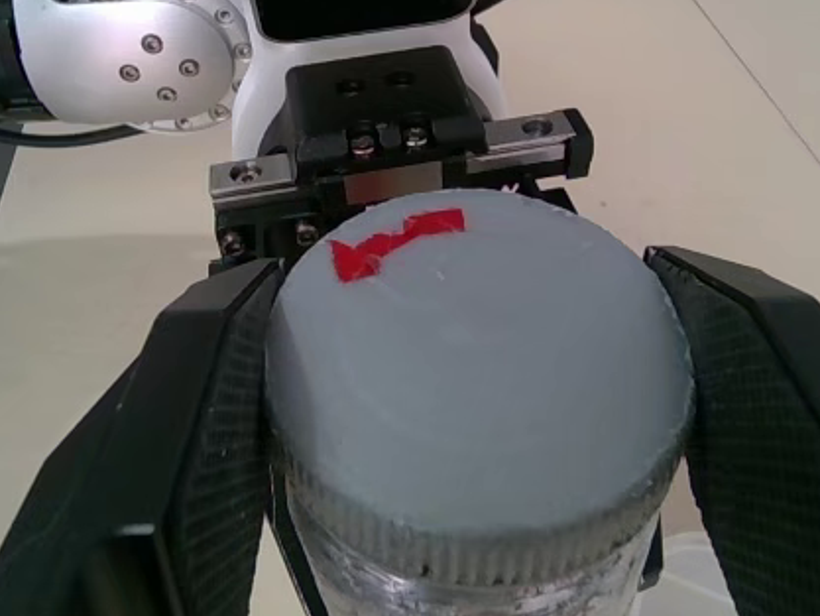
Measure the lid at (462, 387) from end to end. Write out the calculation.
Real span ≈ 4.6 cm
Opposite edges: (268, 387), (691, 387)
Span in the image = 691 - 268 = 423 px
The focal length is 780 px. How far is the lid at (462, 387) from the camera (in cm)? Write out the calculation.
Depth = focal length · real span / span in the image = 780 · 4.6 / 423 = 8.5 cm
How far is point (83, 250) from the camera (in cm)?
32.5
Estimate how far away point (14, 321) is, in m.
0.299
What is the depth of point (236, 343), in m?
0.079
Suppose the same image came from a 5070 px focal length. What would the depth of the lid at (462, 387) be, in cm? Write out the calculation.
Depth = focal length · real span / span in the image = 5070 · 4.6 / 423 = 55.1 cm
